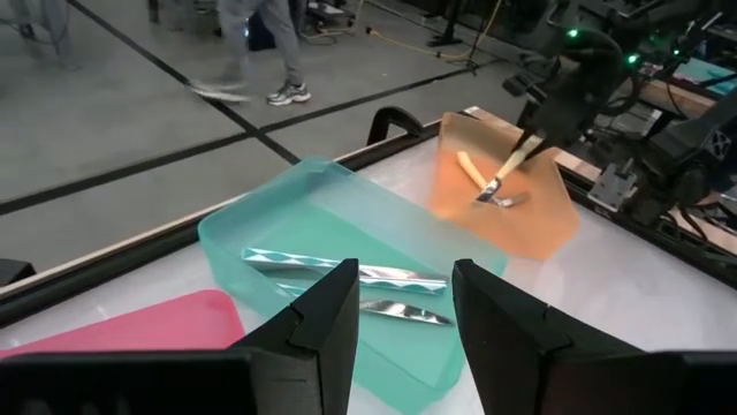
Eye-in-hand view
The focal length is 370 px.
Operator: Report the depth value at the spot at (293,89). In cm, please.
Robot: 268.6 centimetres.
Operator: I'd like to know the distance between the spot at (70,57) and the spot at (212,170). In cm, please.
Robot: 148.4 centimetres.
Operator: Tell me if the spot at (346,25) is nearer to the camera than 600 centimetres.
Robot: Yes.
